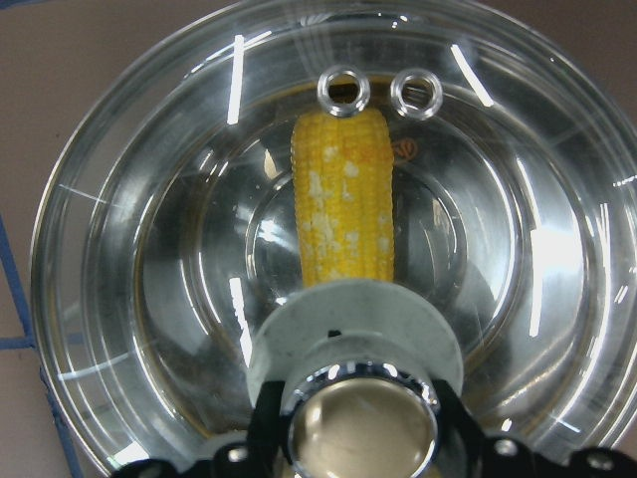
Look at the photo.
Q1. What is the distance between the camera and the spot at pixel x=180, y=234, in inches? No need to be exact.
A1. The distance between the lens and the spot at pixel x=180, y=234 is 10 in.

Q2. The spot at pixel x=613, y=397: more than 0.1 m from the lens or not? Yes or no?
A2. Yes

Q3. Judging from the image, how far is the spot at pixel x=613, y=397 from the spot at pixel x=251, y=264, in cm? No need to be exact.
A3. The straight-line distance between the spot at pixel x=613, y=397 and the spot at pixel x=251, y=264 is 20 cm.

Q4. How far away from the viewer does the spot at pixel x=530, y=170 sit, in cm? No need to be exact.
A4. Seen from the camera, the spot at pixel x=530, y=170 lies at a depth of 22 cm.

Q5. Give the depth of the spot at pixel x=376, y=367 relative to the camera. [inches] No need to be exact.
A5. The depth of the spot at pixel x=376, y=367 is 5 in.

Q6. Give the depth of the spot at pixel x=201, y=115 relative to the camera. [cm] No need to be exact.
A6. The spot at pixel x=201, y=115 lies at roughly 18 cm from the camera.

